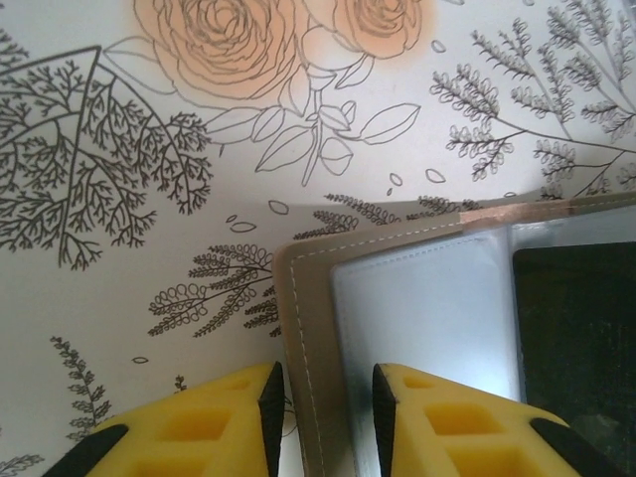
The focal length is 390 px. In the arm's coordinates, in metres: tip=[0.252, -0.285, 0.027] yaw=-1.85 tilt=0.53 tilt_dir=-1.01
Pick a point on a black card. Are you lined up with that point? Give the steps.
Black card: pixel (574, 290)
Where the gripper would land: (328, 380)
Offset right in the picture ≈ 0.070 m
Offset up in the picture ≈ 0.018 m
Picture right, in the arm's axes = (cos(yaw), sin(yaw)) = (cos(-1.85), sin(-1.85)) = (-0.276, -0.961)
Picture up, in the arm's axes = (-sin(yaw), cos(yaw)) = (0.961, -0.276)
Move = offset right × picture right + offset up × picture up = 0.070 × (-0.276, -0.961) + 0.018 × (0.961, -0.276) = (-0.002, -0.072) m
New position = tip + move = (0.252, -0.285) + (-0.002, -0.072) = (0.250, -0.357) m
Distance to move = √((-0.002)² + (-0.072)²) = 0.072 m
Lined up (within 0.02 m)? 0.072 ≥ 0.02, so no
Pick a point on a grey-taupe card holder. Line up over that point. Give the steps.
Grey-taupe card holder: pixel (415, 293)
Where the gripper would land: (328, 380)
Offset right in the picture ≈ 0.025 m
Offset up in the picture ≈ 0.019 m
Picture right, in the arm's axes = (cos(yaw), sin(yaw)) = (cos(-1.85), sin(-1.85)) = (-0.276, -0.961)
Picture up, in the arm's axes = (-sin(yaw), cos(yaw)) = (0.961, -0.276)
Move = offset right × picture right + offset up × picture up = 0.025 × (-0.276, -0.961) + 0.019 × (0.961, -0.276) = (0.011, -0.029) m
New position = tip + move = (0.252, -0.285) + (0.011, -0.029) = (0.263, -0.314) m
Distance to move = √(0.011² + (-0.029)²) = 0.031 m
Lined up before moving (within 0.02 m)? 0.031 ≥ 0.02, so no
